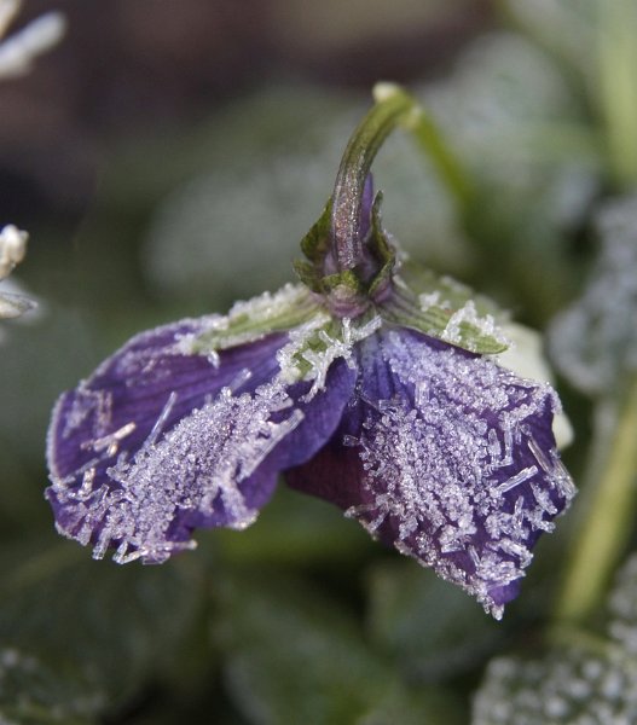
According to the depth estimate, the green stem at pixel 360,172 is 10 centimetres from the camera.
